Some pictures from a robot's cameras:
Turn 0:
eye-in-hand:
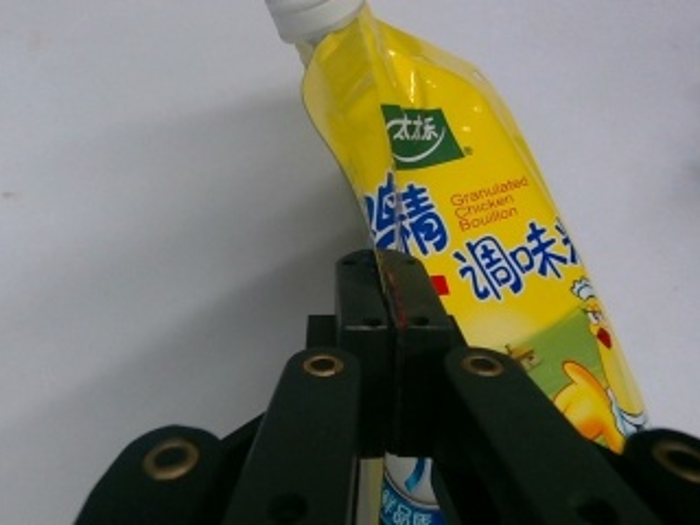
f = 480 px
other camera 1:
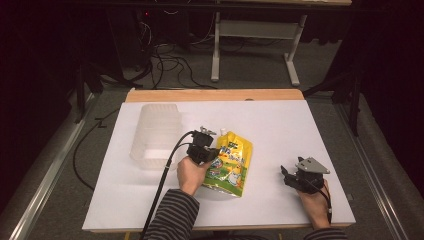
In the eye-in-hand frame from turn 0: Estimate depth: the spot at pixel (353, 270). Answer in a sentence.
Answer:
The spot at pixel (353, 270) has a depth from the camera of 110 mm.
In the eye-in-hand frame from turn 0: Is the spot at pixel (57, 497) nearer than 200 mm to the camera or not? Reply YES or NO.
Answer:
YES.
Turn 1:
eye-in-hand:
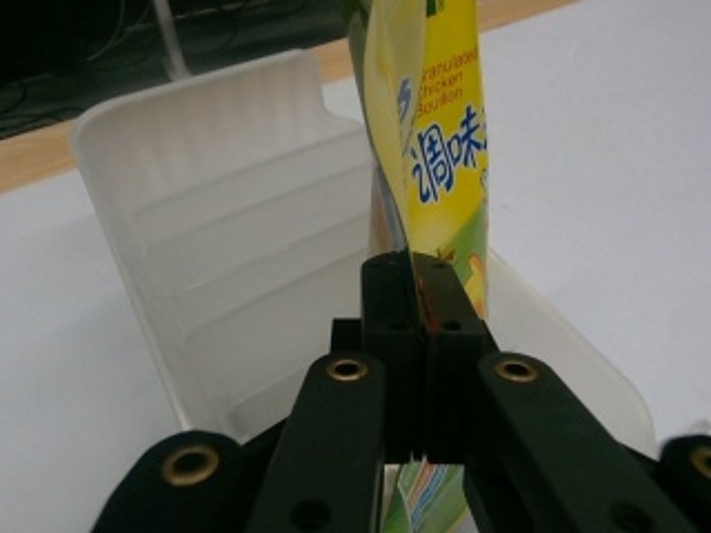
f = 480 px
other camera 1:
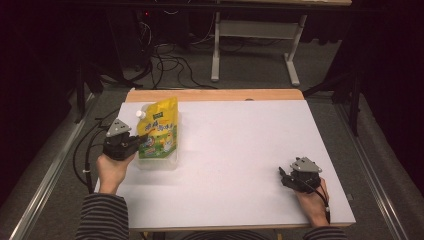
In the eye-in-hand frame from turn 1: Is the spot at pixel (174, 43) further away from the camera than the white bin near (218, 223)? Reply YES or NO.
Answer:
YES.
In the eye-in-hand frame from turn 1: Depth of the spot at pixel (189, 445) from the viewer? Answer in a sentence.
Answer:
The z-distance from the camera to the spot at pixel (189, 445) is 61 mm.
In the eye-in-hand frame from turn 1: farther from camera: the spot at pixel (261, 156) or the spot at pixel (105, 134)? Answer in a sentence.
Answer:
Of the spot at pixel (261, 156) and the spot at pixel (105, 134), the one with the larger depth is the spot at pixel (261, 156).
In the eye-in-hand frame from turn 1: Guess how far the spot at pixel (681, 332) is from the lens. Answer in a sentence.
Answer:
The camera sees the spot at pixel (681, 332) at a depth of 252 mm.
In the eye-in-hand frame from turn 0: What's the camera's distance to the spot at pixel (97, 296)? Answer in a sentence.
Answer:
The camera is separated from the spot at pixel (97, 296) by 152 mm.
